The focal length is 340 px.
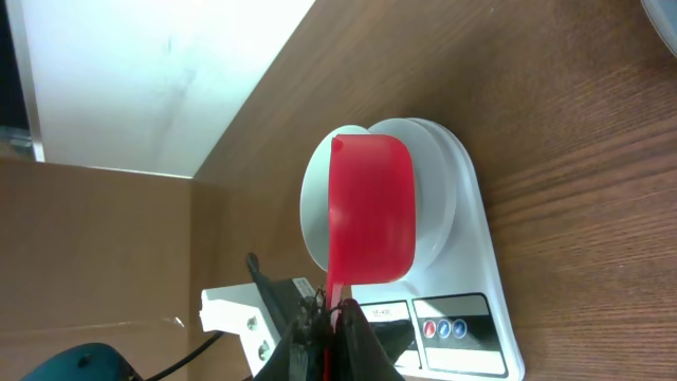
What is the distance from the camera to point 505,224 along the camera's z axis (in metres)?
0.25

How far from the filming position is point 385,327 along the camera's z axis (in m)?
0.31

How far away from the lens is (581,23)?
22.5cm

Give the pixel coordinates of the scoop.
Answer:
(369, 212)

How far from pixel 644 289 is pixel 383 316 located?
0.19 m

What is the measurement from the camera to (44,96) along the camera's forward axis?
0.67 metres

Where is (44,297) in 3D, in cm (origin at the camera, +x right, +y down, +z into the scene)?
(-66.1, 24.6, 77.3)

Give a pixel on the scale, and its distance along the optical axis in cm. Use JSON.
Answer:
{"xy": [481, 264], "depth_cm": 23.9}

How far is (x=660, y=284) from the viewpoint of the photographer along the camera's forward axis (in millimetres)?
181

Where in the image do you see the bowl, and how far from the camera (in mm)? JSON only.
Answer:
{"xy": [436, 201], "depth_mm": 257}

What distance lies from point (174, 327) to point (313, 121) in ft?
2.36

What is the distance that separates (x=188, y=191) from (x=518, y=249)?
39.27 inches

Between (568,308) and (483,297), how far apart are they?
0.05 meters

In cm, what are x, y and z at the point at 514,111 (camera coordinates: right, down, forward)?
(13.4, -5.9, 25.6)

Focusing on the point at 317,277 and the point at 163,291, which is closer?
the point at 317,277

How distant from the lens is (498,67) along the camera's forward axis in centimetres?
27.0

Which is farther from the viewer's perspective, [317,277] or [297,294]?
[317,277]

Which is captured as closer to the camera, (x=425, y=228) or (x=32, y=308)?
(x=425, y=228)

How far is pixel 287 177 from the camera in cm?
54.4

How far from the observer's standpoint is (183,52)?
60.6cm
